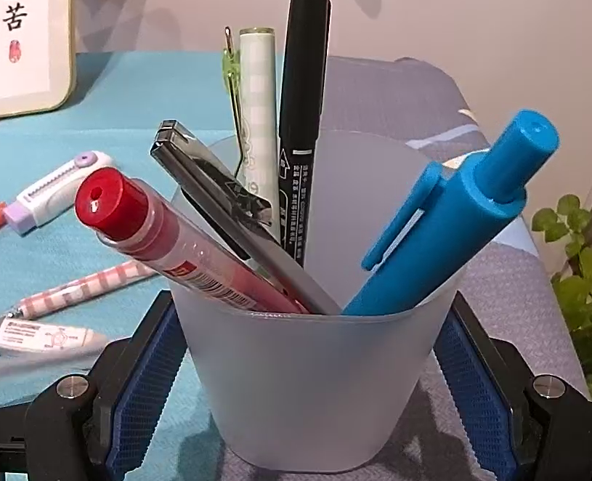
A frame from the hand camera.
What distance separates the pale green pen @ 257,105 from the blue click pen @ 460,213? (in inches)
About 3.0 inches, straight-line.

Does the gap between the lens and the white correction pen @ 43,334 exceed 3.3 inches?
Yes

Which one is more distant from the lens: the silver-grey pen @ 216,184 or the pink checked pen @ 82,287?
The pink checked pen is deeper.

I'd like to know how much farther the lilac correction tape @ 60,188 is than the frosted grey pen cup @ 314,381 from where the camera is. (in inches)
by 5.5 inches

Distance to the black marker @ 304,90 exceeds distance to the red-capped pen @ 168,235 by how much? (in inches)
The black marker @ 304,90 sits 2.1 inches further back.

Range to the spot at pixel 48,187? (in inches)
9.2 inches or so.

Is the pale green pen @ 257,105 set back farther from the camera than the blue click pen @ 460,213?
Yes

